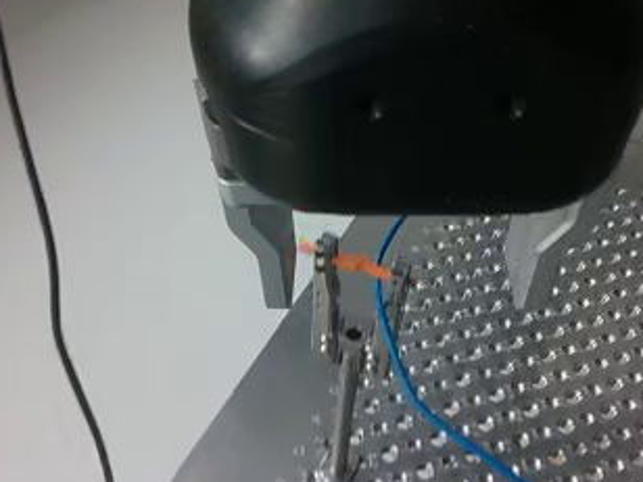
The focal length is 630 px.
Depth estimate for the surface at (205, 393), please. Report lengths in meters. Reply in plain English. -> I'd say 1.08 m.
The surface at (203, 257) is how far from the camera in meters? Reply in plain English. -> That's 1.29 m.
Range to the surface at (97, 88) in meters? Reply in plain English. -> Depth: 1.69 m.
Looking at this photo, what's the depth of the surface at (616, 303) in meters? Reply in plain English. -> 0.40 m, roughly.
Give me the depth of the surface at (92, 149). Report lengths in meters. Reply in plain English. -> 1.53 m from the camera.
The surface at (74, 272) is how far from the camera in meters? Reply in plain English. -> Looks like 1.26 m.
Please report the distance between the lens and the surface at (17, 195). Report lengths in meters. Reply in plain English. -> The camera is 1.42 m from the surface at (17, 195).
